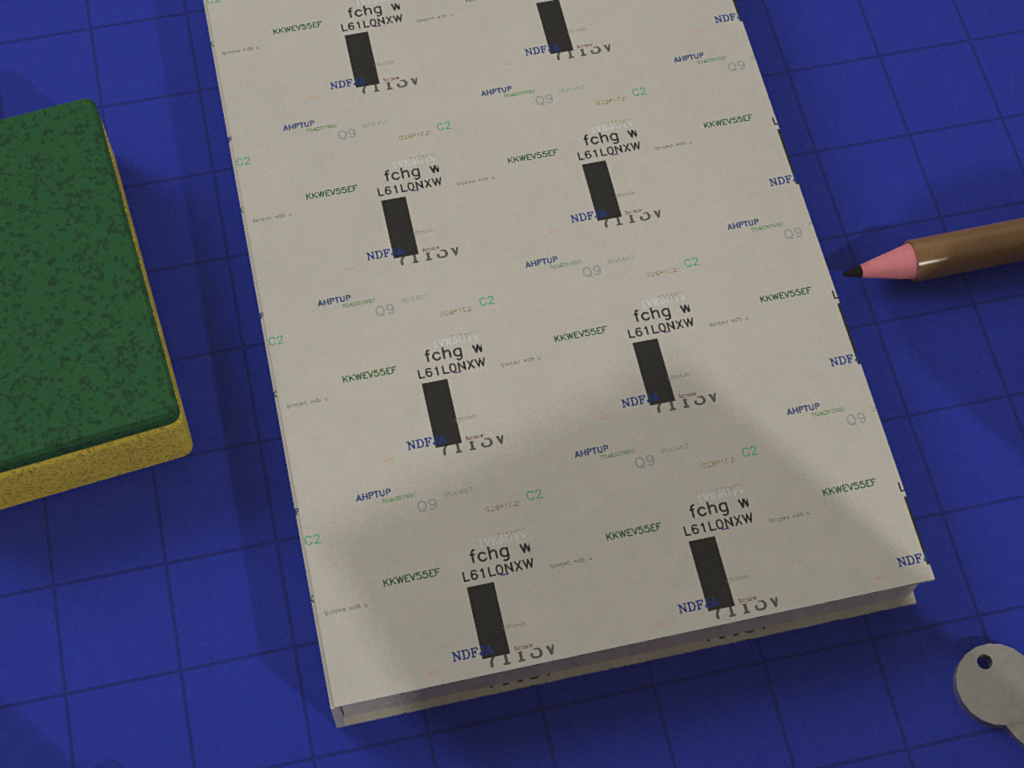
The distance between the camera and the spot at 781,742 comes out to 420 millimetres.
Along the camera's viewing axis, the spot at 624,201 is 463 millimetres out.
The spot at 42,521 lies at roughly 441 millimetres from the camera.
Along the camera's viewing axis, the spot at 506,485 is 426 millimetres out.
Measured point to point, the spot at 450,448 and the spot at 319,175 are 91 millimetres apart.
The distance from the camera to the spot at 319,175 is 464 millimetres.
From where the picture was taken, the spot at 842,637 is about 432 millimetres away.
